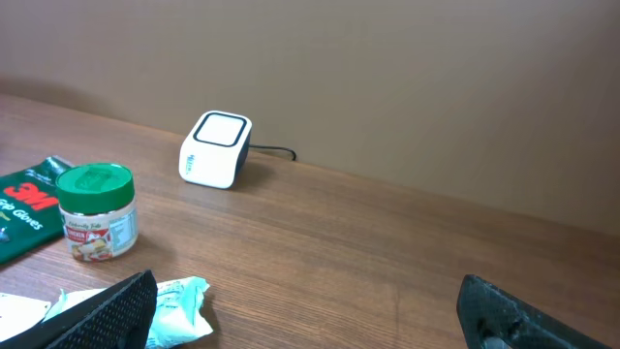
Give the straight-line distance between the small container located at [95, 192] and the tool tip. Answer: Estimated at 28.0 cm.
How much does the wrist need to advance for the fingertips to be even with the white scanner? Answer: About 39.2 cm, forward only.
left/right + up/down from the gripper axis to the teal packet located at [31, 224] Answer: Shift 29.6 cm left and 11.7 cm down.
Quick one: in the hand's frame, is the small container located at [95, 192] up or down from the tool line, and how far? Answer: Move the gripper 6.6 cm down.
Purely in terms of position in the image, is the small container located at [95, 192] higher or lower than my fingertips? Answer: In the image, the small container located at [95, 192] appears higher than the fingertips.
